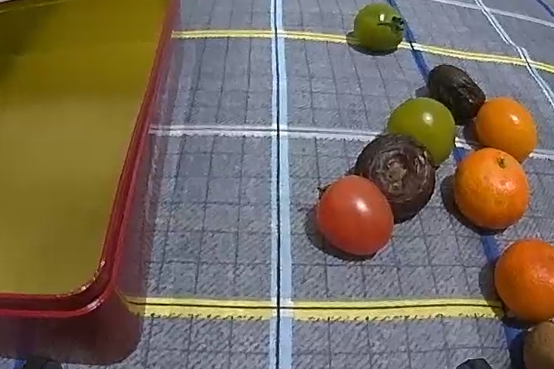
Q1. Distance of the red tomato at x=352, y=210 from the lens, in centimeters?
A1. 18.6 centimeters

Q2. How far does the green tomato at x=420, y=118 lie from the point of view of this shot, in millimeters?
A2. 217 millimeters

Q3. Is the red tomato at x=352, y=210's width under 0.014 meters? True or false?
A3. false

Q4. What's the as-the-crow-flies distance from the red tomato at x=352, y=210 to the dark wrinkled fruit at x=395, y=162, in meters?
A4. 0.040 meters

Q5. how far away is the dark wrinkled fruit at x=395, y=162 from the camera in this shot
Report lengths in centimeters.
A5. 20.7 centimeters

